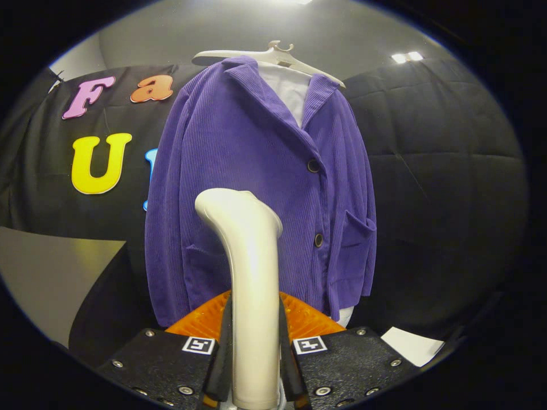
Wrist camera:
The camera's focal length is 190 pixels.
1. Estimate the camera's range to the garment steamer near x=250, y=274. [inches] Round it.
4 inches
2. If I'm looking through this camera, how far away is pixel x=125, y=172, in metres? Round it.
0.58 metres
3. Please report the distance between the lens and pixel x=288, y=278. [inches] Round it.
10 inches
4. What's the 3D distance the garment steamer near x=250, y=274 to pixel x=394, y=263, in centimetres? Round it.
76 centimetres
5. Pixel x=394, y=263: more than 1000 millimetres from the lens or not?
no
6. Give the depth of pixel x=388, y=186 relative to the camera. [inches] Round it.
26 inches
